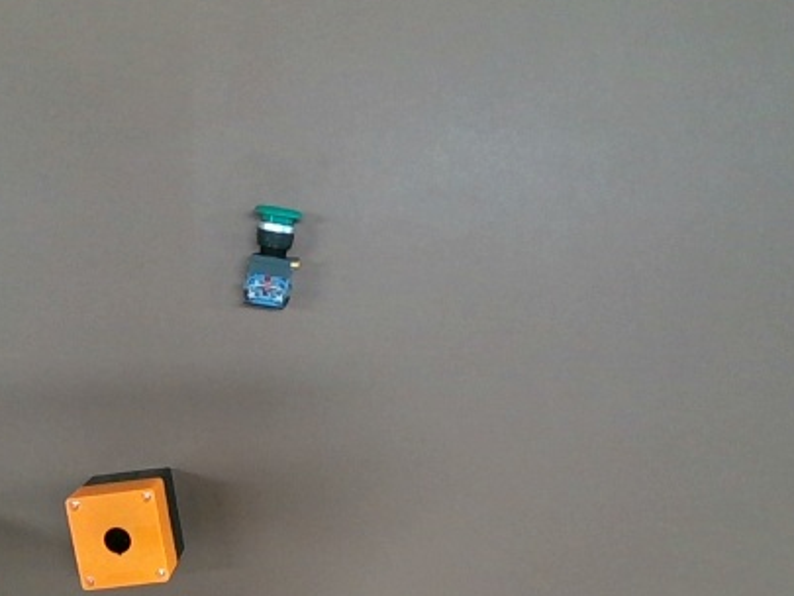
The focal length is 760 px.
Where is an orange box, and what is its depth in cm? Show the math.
Pixel: (124, 514)
Opposite edges: (73, 539), (179, 521)
Apparent size = sqrt((179 - 73)^2 + (539 - 521)^2) = 108 px
Physical size: about 8.4 cm
Distance from the camera = focal length * physical size / apparent size = 760 * 8.4 / 108 = 59.1 cm
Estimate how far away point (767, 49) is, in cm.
58.3
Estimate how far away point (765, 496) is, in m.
0.644
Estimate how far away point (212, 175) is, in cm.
61.1
